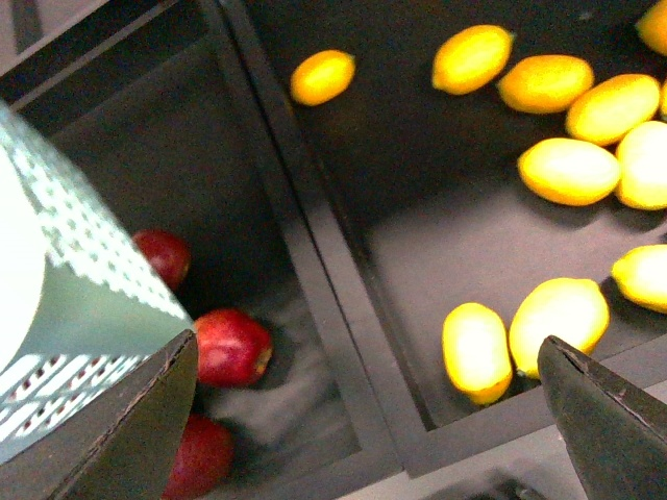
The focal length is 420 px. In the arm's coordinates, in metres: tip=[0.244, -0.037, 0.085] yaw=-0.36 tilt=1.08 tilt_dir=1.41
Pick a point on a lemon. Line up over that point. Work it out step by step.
Lemon: at (559, 325)
Going straight down, the gripper lands at: (461, 445)
Gap right in the image ≈ 0.085 m
Gap up in the image ≈ 0.082 m
Image right, in the arm's axes = (cos(yaw), sin(yaw)) = (cos(-0.36), sin(-0.36)) = (0.936, -0.352)
Image up, in the arm's axes = (-sin(yaw), cos(yaw)) = (0.352, 0.936)
Move = gap right × image right + gap up × image up = 0.085 × (0.936, -0.352) + 0.082 × (0.352, 0.936) = (0.108, 0.047) m
New position = tip + move = (0.244, -0.037) + (0.108, 0.047) = (0.352, 0.010) m
Length of the move = √(0.108² + 0.047²) = 0.118 m
Lined up to begin with (within 0.02 m)? 0.118 ≥ 0.02, so no
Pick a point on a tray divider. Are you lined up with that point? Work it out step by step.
Tray divider: at (317, 238)
Going straight down, the gripper lands at: (461, 445)
Gap right in the image ≈ -0.110 m
Gap up in the image ≈ 0.190 m
Image right, in the arm's axes = (cos(yaw), sin(yaw)) = (cos(-0.36), sin(-0.36)) = (0.936, -0.352)
Image up, in the arm's axes = (-sin(yaw), cos(yaw)) = (0.352, 0.936)
Move = gap right × image right + gap up × image up = -0.110 × (0.936, -0.352) + 0.190 × (0.352, 0.936) = (-0.036, 0.217) m
New position = tip + move = (0.244, -0.037) + (-0.036, 0.217) = (0.208, 0.180) m
Length of the move = √((-0.036)² + 0.217²) = 0.220 m
Lined up (within 0.02 m)? 0.220 ≥ 0.02, so no
